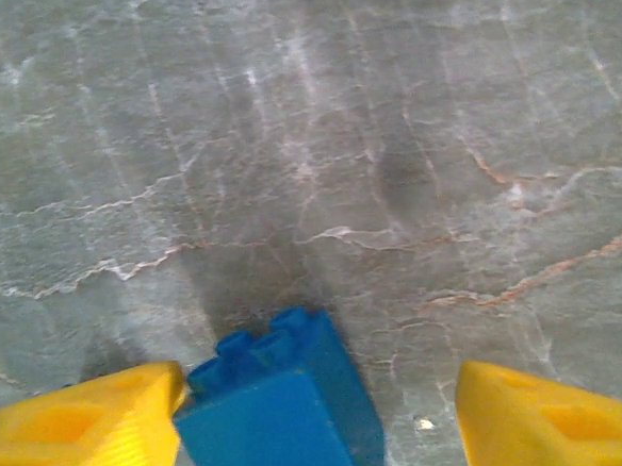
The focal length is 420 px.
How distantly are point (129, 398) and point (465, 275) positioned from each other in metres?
0.08

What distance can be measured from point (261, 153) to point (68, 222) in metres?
0.06

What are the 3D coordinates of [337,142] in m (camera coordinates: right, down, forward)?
(0.006, -0.023, 0.103)

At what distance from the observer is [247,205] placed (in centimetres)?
10.9

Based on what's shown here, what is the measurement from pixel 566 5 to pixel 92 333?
0.15 meters

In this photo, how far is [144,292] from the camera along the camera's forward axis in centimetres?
11.7

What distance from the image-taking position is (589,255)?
9.7 cm

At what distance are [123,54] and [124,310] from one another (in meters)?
0.07

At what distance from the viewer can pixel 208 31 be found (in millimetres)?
104

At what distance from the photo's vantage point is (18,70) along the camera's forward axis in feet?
0.37

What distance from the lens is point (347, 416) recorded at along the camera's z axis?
90 millimetres

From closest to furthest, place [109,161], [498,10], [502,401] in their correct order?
1. [502,401]
2. [498,10]
3. [109,161]

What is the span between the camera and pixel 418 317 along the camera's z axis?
0.11 metres

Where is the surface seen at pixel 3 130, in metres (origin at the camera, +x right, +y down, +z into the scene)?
(-0.086, -0.029, 0.117)

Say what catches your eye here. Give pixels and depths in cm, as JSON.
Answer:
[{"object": "blue lego", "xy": [279, 421], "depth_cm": 8.2}]

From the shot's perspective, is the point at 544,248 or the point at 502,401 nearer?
the point at 502,401

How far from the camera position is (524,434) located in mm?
64
